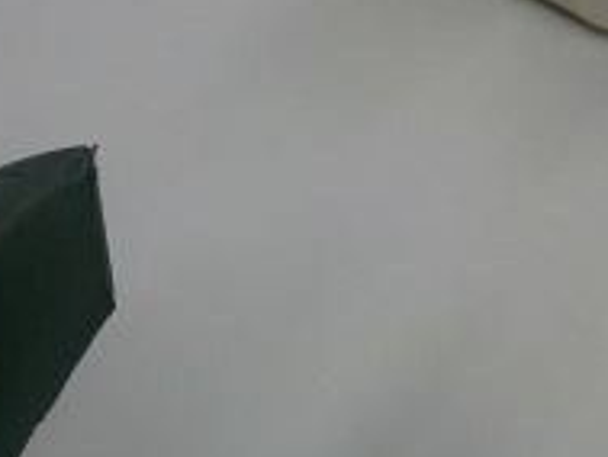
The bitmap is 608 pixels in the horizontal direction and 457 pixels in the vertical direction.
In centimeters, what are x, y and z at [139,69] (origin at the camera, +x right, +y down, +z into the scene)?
(-6.4, -6.3, 28.4)

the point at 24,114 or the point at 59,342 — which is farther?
the point at 24,114

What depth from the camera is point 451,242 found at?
0.794ft

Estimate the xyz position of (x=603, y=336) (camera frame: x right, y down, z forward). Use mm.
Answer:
(99, 36, 223)

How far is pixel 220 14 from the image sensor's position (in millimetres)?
312

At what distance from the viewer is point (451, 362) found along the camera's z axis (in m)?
0.212

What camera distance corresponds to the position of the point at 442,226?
246 millimetres

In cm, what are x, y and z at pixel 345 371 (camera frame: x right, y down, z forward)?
(1.3, 4.2, 20.8)

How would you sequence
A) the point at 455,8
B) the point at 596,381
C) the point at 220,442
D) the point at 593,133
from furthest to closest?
the point at 455,8 → the point at 593,133 → the point at 596,381 → the point at 220,442

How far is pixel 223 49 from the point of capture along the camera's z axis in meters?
0.296

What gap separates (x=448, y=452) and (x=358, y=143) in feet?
0.404

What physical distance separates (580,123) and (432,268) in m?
0.111

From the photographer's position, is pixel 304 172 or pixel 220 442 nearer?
pixel 220 442

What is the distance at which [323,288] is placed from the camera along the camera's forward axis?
8.88 inches

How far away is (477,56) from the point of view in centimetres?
31.4

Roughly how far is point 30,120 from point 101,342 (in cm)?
9.7

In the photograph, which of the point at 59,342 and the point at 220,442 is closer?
the point at 59,342

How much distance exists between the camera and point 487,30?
32.7cm

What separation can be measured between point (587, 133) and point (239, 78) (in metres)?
0.148

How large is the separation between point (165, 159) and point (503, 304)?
0.128 meters

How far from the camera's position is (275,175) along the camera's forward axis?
25.4 cm

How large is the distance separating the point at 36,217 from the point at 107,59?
8.80 inches

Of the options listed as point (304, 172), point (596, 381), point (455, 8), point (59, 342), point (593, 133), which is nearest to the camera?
point (59, 342)
